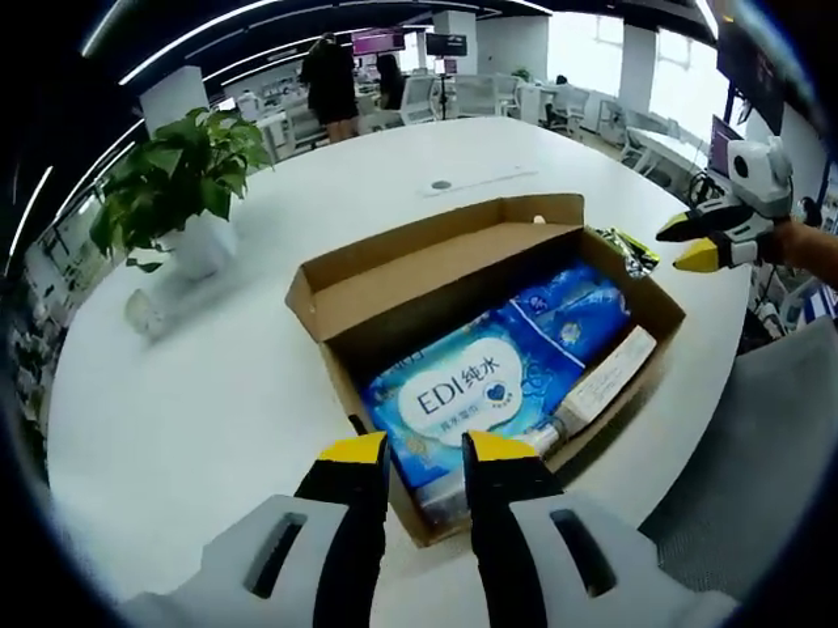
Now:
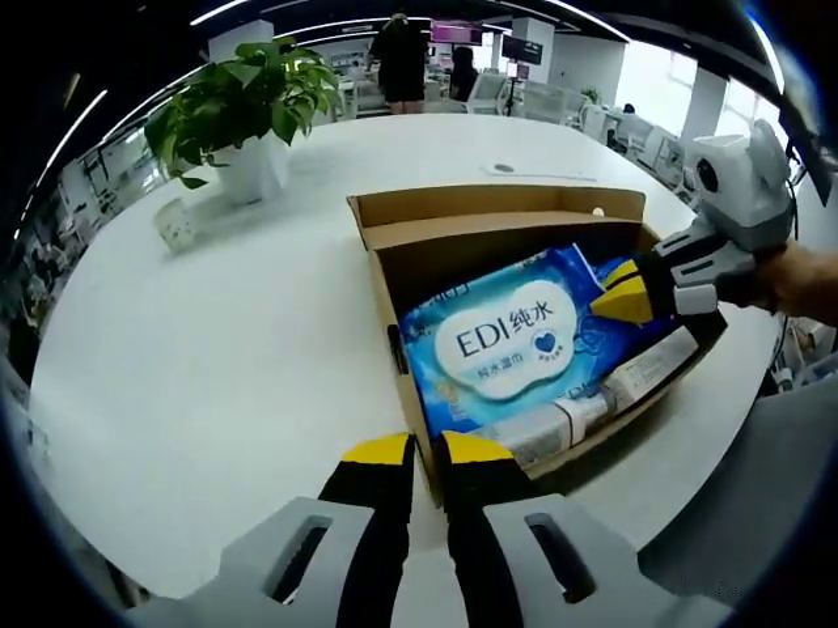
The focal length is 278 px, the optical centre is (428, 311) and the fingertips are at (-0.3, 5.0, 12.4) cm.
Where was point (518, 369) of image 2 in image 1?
[475, 418]
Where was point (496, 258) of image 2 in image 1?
[444, 322]
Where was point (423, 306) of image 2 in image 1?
[384, 375]
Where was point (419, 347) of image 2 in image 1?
[386, 409]
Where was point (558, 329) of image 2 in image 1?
[506, 379]
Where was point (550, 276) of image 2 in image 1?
[494, 332]
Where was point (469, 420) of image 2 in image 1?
[438, 467]
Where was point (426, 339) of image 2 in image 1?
[390, 402]
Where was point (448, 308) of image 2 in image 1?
[407, 372]
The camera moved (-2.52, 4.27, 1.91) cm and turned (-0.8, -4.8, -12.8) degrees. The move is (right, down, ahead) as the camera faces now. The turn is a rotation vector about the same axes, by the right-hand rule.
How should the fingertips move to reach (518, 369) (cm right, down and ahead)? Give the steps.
Same point in image 1: (475, 418)
Lens distortion: too large to triangulate
Estimated depth ≈ 17.3 cm
Right of the camera ≈ 5.9 cm
Down from the camera ≈ 3.8 cm
Offset = (right, down, depth) − fingertips = (5.9, 3.8, 17.3) − (-0.3, 5.0, 12.4) = (6.2, -1.2, 4.9) cm
Between the fingers? no
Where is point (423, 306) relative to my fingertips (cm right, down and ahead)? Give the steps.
Same point in image 1: (384, 375)
Lens distortion: small
Without the rotation = (384, 375) rotated by (0.8, 4.8, 12.8) degrees = (395, 362)
Shift in y = 362 − 306 = 56 px
Pixels from centre = 362 − 311 = 51 px
Depth = (focal length × move down − pixels from centre × move ahead) / shift = (278 × 4.27 − 51 × 1.91) / 56 = (1187.06 − 97.41) / 56 = 1089.65 / 56 = 19.5 cm
Right of the camera = (x − centre x) × depth / focal length = (423 − 428) × 19.5 / 278 = -0.4 cm
Down from the camera = (y − centre y) × depth / focal length = (306 − 311) × 19.5 / 278 = -0.4 cm
Offset = (right, down, depth) − fingertips = (-0.4, -0.4, 19.5) − (-0.3, 5.0, 12.4) = (-0.1, -5.4, 7.1) cm
Between the fingers? no
